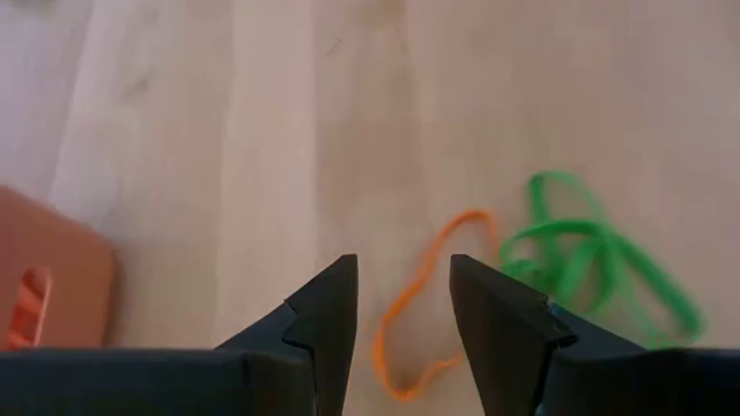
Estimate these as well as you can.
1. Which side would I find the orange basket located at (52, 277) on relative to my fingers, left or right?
left
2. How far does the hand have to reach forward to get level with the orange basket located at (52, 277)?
0.7 in
